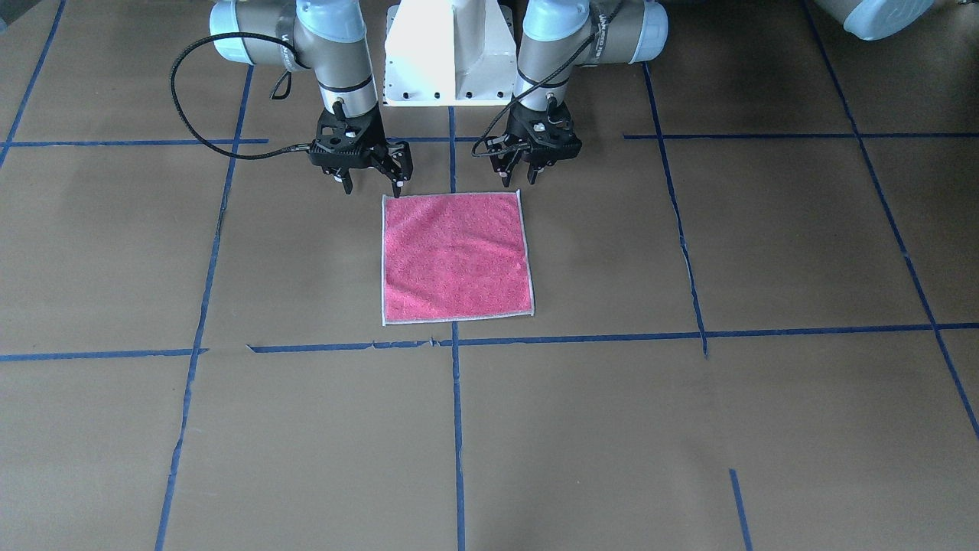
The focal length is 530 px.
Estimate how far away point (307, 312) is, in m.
0.845
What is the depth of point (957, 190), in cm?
100.3
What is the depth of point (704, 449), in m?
0.783
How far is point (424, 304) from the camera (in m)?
0.853
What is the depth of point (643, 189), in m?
0.968
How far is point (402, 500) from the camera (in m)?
0.739
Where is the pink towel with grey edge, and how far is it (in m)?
(447, 256), 0.888 m
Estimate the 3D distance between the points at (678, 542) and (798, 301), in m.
0.444
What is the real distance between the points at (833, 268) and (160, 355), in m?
1.118
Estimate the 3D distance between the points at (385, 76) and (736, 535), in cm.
98.3
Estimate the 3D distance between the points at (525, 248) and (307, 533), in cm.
53.8
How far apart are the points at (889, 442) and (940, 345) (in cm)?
21.1
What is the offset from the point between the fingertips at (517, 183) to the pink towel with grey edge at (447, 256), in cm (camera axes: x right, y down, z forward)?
-11.9, 13.0, -3.7
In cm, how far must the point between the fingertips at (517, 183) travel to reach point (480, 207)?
7.7
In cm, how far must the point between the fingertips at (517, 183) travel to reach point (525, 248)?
11.7
